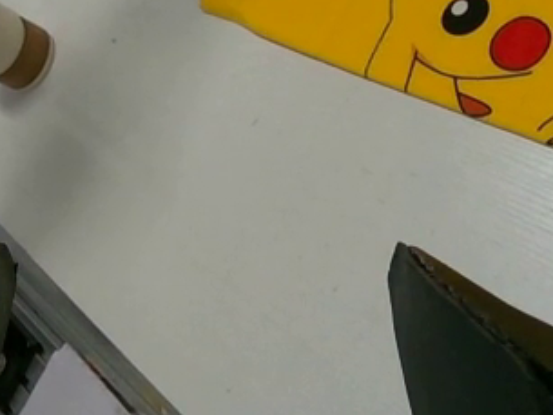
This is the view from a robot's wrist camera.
Find out if the spot at [55, 395] is farther than 100 centimetres from the camera
=> No
In this picture, how far from the camera is the spot at [550, 116] (cm)?
=> 40.9 centimetres.
Does the camera see the spot at [198, 258] from a shorter distance than the spot at [528, 343]?
=> No
Calculate the distance from the spot at [289, 120] to the spot at [399, 84]. Use cm.
=> About 8.6 centimetres apart.
Depth ordering question: the spot at [289, 120] in front of the spot at [514, 20] relative to the camera?
=> No
